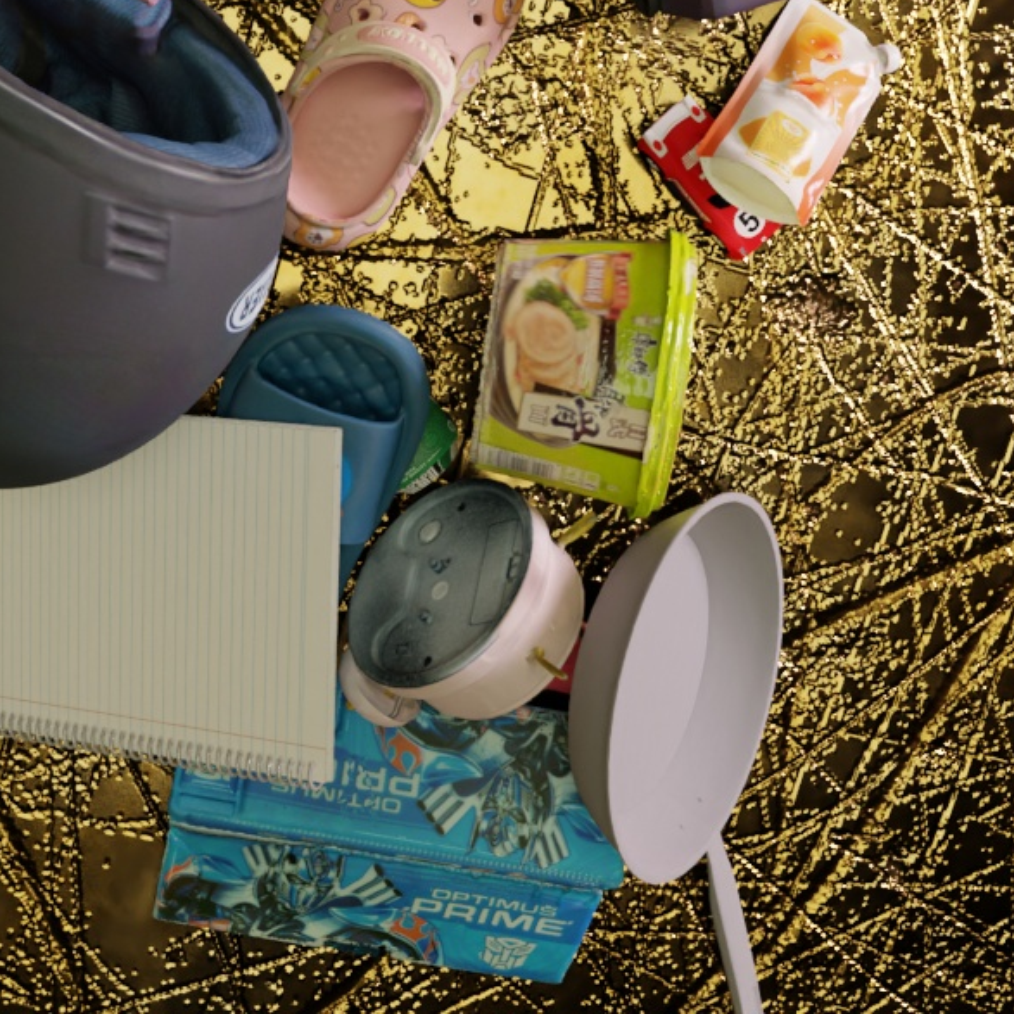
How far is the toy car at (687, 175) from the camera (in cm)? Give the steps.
Opposite edges: (663, 114), (764, 242)
True size ≈ 8.7 cm
Size in the image = √((764 - 663)² + (242 - 114)²) = 163 px
Focal length ≈ 1590 px
Depth = focal length · true size / size in the image = 1590 · 8.7 / 163 = 84.9 cm
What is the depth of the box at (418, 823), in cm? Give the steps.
Opposite edges: (169, 799), (623, 864)
True size ≈ 24.7 cm
Size in the image = √((623 - 169)² + (864 - 799)²) = 459 px
Depth = focal length · true size / size in the image = 1590 · 24.7 / 459 = 85.6 cm
